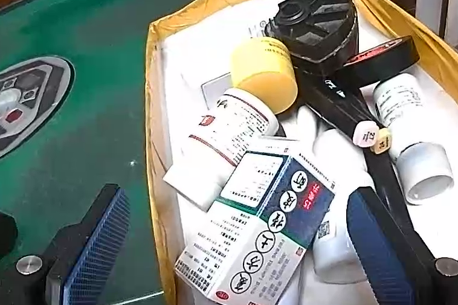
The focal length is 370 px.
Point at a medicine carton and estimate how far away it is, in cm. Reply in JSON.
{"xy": [263, 222], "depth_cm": 14.4}
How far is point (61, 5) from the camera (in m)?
0.591
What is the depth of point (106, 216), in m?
0.091
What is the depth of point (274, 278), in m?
0.144
